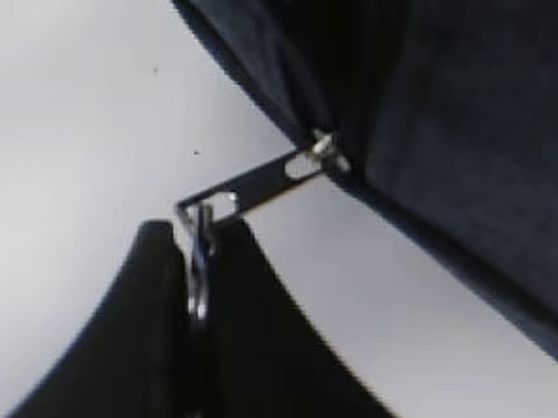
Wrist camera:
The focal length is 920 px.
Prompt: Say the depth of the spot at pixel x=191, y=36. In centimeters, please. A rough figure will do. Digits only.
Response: 23

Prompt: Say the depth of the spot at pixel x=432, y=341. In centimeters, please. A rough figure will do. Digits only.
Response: 21

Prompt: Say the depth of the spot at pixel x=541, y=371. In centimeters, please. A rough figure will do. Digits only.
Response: 20

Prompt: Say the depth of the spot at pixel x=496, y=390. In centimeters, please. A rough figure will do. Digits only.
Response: 21

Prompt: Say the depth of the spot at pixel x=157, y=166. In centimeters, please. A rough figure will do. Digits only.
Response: 23

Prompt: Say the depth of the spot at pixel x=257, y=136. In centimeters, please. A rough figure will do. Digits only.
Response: 22

